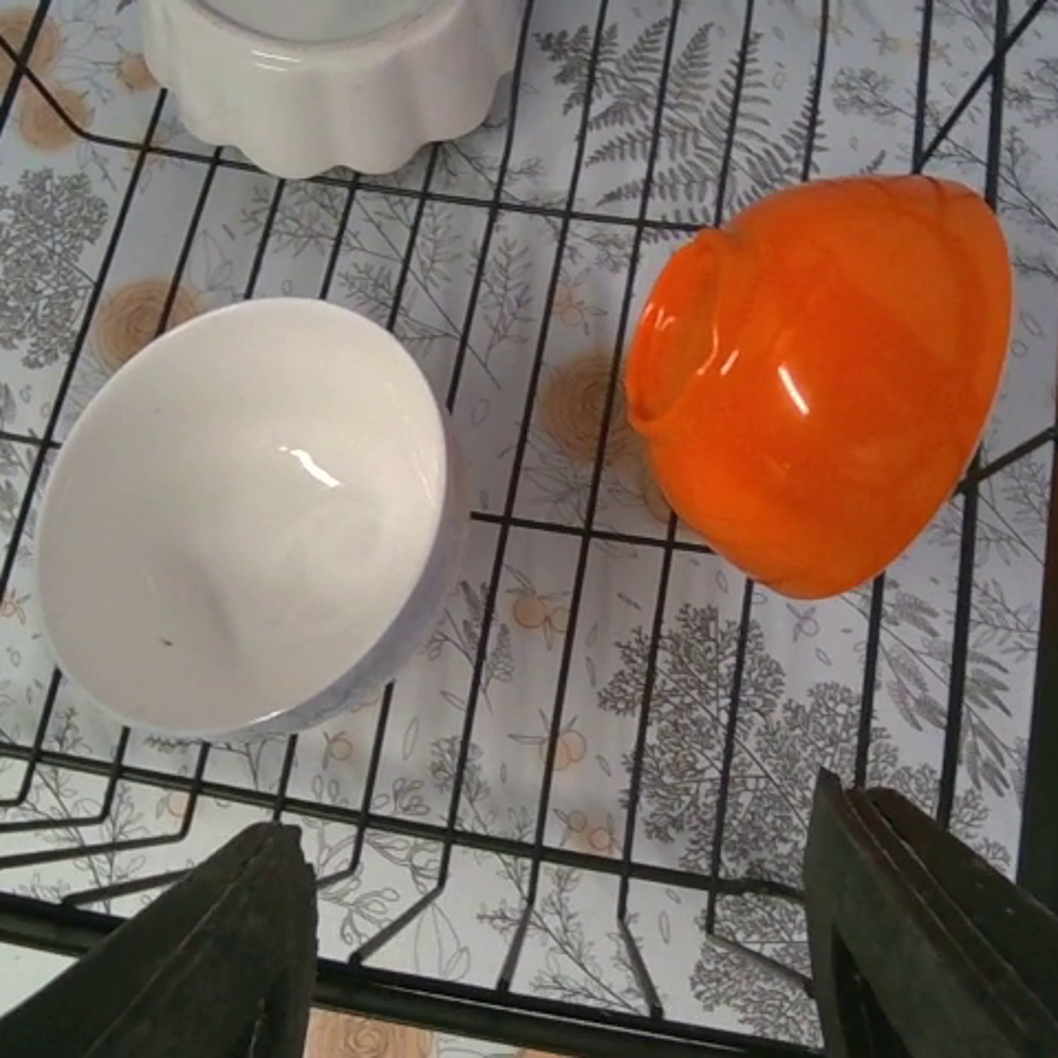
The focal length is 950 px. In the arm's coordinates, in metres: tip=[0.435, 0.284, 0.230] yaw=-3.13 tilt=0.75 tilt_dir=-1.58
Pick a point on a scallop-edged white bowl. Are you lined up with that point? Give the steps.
Scallop-edged white bowl: at (314, 82)
Spot straight below the gripper: (549, 846)
Error right in the image ~ -0.076 m
Error up in the image ~ 0.236 m
Image right, in the arm's axes = (cos(yaw), sin(yaw)) = (cos(-3.13), sin(-3.13)) = (-1.000, -0.012)
Image up, in the arm's axes = (-sin(yaw), cos(yaw)) = (0.012, -1.000)
Move = error right * image right + error up * image up = -0.076 * (-1.000, -0.012) + 0.236 * (0.012, -1.000) = (0.079, -0.235) m
New position = tip + move = (0.435, 0.284) + (0.079, -0.235) = (0.514, 0.049) m
Length of the move = sqrt(0.079**2 + (-0.235)**2) = 0.248 m
Lined up (within 0.02 m)? 0.248 >= 0.02, so no
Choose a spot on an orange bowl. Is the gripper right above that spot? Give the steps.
Orange bowl: at (825, 318)
Spot straight below the gripper: (549, 846)
Error right in the image ~ 0.063 m
Error up in the image ~ 0.117 m
Image right, in the arm's axes = (cos(yaw), sin(yaw)) = (cos(-3.13), sin(-3.13)) = (-1.000, -0.012)
Image up, in the arm's axes = (-sin(yaw), cos(yaw)) = (0.012, -1.000)
Move = error right * image right + error up * image up = 0.063 * (-1.000, -0.012) + 0.117 * (0.012, -1.000) = (-0.062, -0.118) m
New position = tip + move = (0.435, 0.284) + (-0.062, -0.118) = (0.373, 0.166) m
Length of the move = sqrt((-0.062)**2 + (-0.118)**2) = 0.133 m
Lined up (within 0.02 m)? 0.133 >= 0.02, so no
